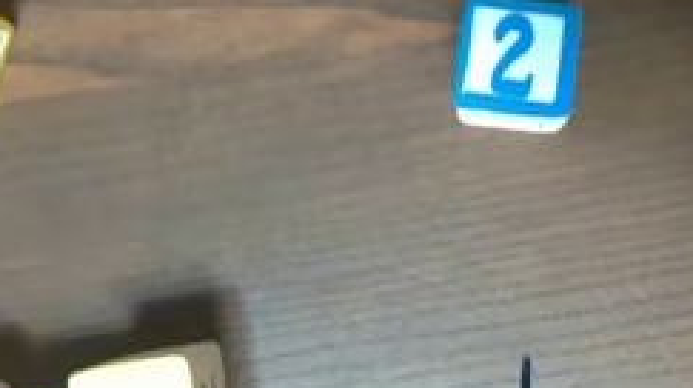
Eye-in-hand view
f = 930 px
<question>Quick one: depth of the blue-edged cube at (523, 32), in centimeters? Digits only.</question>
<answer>23.4</answer>
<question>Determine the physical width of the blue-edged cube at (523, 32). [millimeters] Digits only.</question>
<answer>29</answer>
